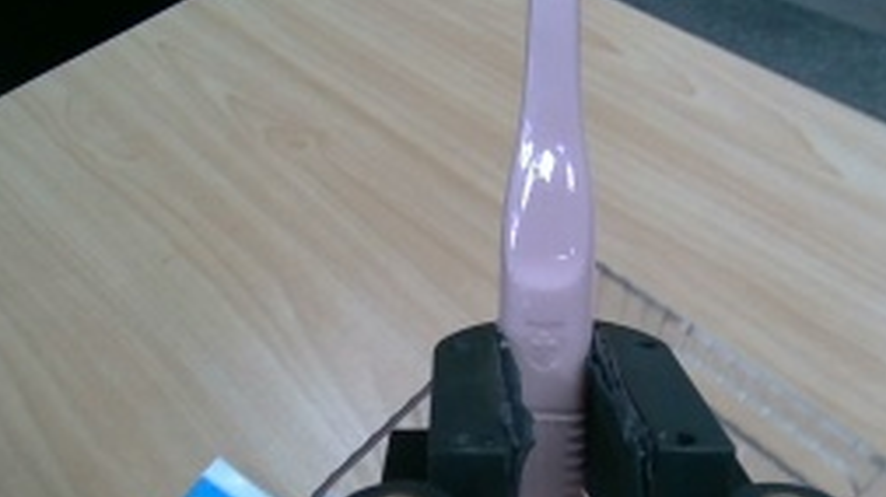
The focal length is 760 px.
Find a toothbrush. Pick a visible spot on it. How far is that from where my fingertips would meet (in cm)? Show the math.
Where the fingertips would meet: at (538, 386), depth ~ 11.2 cm
Toothbrush: at (548, 194), depth ~ 9.2 cm
Ahead = object depth - fingertip depth = 9.2 - 11.2 = -2.0 cm
Right of the fingertips ~ 0.0 cm
Down from the fingertips ~ -2.4 cm
Distance = sqrt(ahead**2 + right**2 + down**2) = sqrt((-2.0)**2 + 0.0**2 + (-2.4)**2) = 3.1 cm
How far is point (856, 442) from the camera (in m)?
0.155
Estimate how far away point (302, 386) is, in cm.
30.6
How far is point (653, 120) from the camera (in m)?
0.383
